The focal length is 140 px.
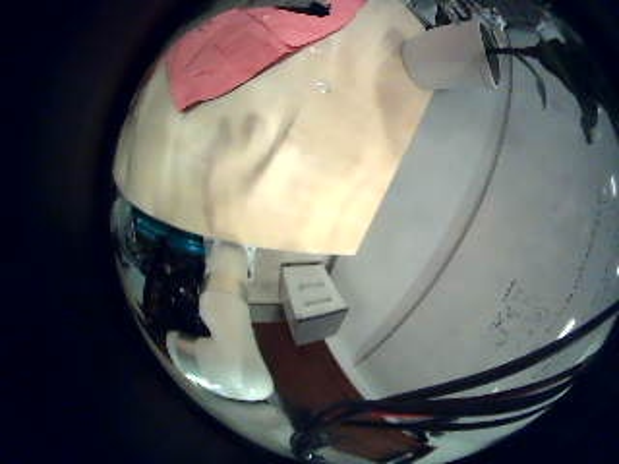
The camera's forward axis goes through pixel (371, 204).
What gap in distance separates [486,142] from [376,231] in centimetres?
87.6

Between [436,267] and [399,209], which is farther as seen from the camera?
[399,209]

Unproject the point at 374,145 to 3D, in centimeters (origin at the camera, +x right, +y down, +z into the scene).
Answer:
(0.7, -14.1, 33.5)

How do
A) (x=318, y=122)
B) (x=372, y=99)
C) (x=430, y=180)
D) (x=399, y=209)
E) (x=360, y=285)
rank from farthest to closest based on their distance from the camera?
(x=360, y=285), (x=399, y=209), (x=430, y=180), (x=372, y=99), (x=318, y=122)

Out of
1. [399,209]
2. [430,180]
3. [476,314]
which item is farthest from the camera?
[399,209]

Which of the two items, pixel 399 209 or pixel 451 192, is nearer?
pixel 451 192

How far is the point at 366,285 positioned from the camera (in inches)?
38.09

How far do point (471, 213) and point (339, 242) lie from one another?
61.7 centimetres

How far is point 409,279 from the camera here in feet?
2.501

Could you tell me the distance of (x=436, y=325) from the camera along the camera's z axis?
1.885ft

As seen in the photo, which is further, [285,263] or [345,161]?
[285,263]

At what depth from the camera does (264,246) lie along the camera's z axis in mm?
265

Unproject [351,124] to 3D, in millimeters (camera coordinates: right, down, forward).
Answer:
(-42, -168, 281)

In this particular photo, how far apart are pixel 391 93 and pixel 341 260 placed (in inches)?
48.74

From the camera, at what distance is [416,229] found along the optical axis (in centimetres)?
80.2

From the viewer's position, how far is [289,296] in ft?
2.694

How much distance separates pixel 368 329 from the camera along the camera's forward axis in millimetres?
857

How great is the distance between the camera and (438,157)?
789 millimetres

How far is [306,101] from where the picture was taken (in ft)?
0.700

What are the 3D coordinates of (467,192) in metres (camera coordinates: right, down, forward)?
(0.481, -0.060, 0.645)

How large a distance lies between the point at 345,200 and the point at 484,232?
632mm

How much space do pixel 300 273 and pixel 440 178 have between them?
48.73 inches

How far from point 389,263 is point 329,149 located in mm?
799
